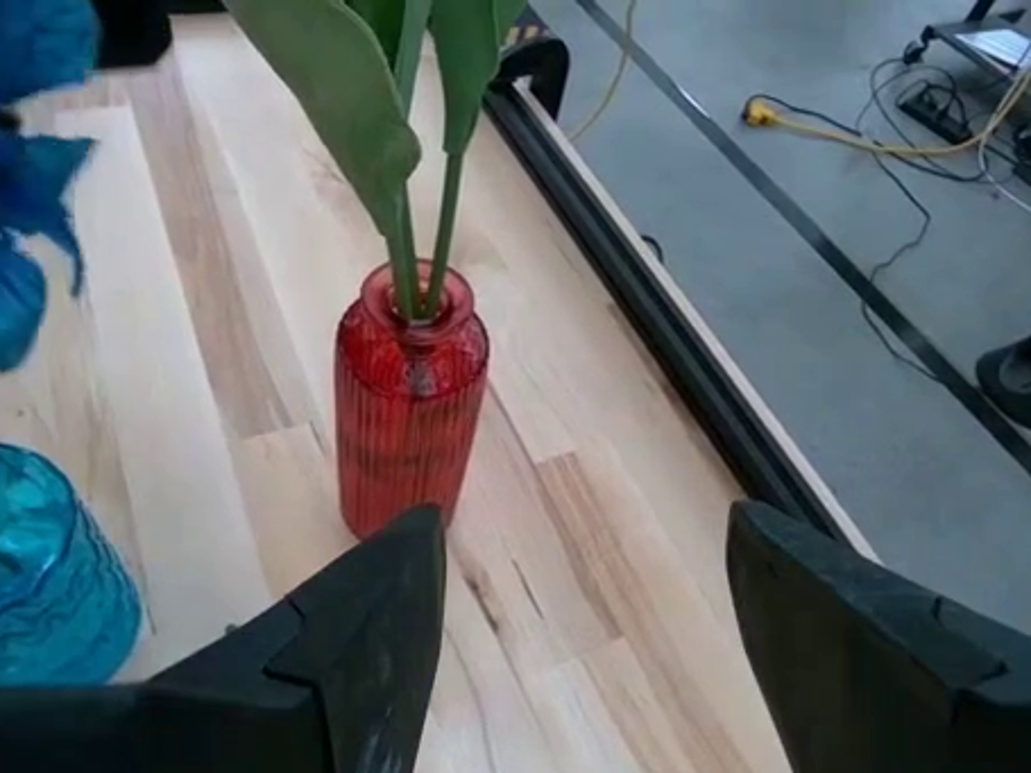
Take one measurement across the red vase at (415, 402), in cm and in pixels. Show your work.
Physical size ≈ 5.0 cm
Opposite edges: (336, 402), (481, 402)
Size in pixels = 481 - 336 = 145 px
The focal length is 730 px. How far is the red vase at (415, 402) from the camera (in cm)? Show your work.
Depth = focal length × physical size / size in pixels = 730 × 5.0 / 145 = 25.2 cm
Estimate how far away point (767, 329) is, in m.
1.797
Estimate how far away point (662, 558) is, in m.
0.341
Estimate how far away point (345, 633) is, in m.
0.066
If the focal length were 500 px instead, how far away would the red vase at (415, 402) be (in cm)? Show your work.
Depth = focal length × physical size / size in pixels = 500 × 5.0 / 145 = 17.2 cm
